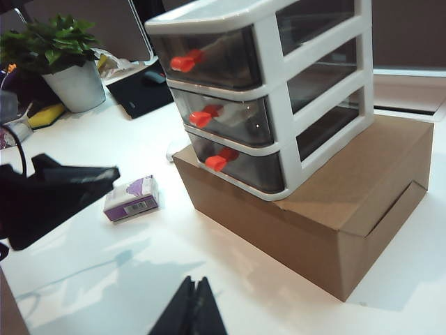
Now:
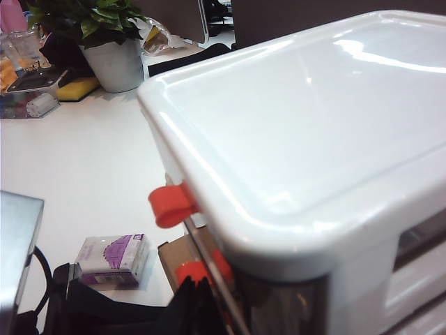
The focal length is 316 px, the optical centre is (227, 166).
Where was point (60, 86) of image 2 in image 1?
[29, 116]
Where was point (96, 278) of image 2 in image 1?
[125, 209]
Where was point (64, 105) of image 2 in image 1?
[38, 131]
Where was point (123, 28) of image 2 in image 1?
[83, 50]
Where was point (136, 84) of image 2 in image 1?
[100, 101]
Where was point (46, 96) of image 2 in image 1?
[21, 125]
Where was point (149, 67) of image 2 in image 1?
[107, 86]
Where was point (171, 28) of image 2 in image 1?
[117, 55]
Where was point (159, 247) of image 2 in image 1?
[172, 155]
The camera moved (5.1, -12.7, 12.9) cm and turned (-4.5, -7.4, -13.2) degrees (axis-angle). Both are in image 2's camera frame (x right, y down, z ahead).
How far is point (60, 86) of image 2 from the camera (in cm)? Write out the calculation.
In image 1: (29, 116)
Lens distortion: small
Corrected for the turn = (29, 116) rotated by (4.5, 7.4, 13.2) degrees = (96, 57)
Shift in x = 96 - 60 = 36 px
Pixels from centre = 96 - 227 = -131 px
Depth = (focal length × move right - pixels from centre × move ahead) / shift = (316 × 5.1 - (-131) × 12.9) / 36 = (1611.6 - (-1689.9)) / 36 = 3301.5 / 36 = 91.7 cm
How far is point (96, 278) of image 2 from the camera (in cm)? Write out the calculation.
In image 1: (125, 209)
Lens distortion: small
Corrected for the turn = (125, 209) rotated by (4.5, 7.4, 13.2) degrees = (165, 164)
Shift in y = 164 - 278 = -114 px
Pixels from centre = 164 - 166 = -2 px
Depth = (focal length × move down - pixels from centre × move ahead) / shift = (316 × (-12.7) - (-2) × 12.9) / (-114) = (-4013.2 - (-25.8)) / (-114) = -3987.4 / (-114) = 35.0 cm
